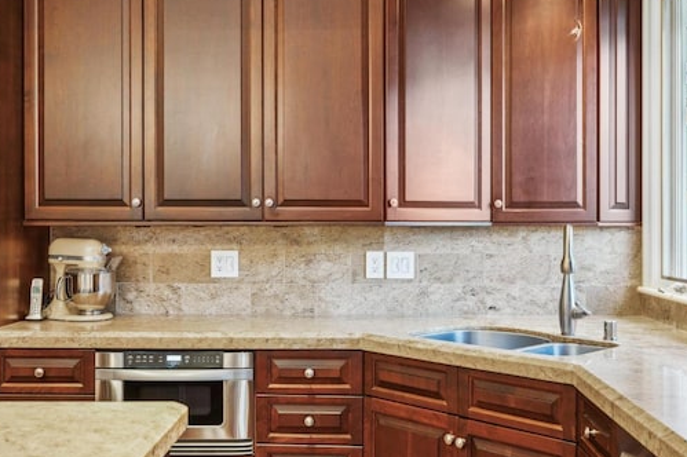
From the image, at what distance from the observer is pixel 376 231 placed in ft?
10.3

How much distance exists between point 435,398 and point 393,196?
82cm

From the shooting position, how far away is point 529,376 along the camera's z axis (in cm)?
211

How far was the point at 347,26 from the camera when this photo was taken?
283 cm

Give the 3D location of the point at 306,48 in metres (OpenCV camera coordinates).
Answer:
(-0.14, -0.70, 2.84)

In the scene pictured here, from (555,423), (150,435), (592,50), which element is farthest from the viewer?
(592,50)

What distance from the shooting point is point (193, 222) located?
2883 millimetres

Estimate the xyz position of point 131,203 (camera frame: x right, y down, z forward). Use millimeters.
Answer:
(-833, -100, 2894)

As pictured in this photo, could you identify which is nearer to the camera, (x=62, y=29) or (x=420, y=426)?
(x=420, y=426)

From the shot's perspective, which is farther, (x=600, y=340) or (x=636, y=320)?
(x=636, y=320)

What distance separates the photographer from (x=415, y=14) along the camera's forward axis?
2.83 meters

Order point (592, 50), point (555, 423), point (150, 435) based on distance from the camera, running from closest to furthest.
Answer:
1. point (150, 435)
2. point (555, 423)
3. point (592, 50)

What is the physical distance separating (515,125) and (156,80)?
1.43 m

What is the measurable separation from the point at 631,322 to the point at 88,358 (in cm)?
207

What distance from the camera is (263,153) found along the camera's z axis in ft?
9.35

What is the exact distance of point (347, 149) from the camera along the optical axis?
2826 mm

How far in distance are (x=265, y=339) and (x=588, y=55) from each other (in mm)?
1678

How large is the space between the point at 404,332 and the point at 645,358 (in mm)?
865

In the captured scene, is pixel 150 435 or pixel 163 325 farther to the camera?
pixel 163 325

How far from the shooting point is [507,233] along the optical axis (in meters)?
3.14

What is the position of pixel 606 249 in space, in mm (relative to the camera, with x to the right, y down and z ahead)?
(1146, 93, 3112)

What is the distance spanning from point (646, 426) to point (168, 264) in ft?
7.42

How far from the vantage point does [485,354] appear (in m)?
2.22
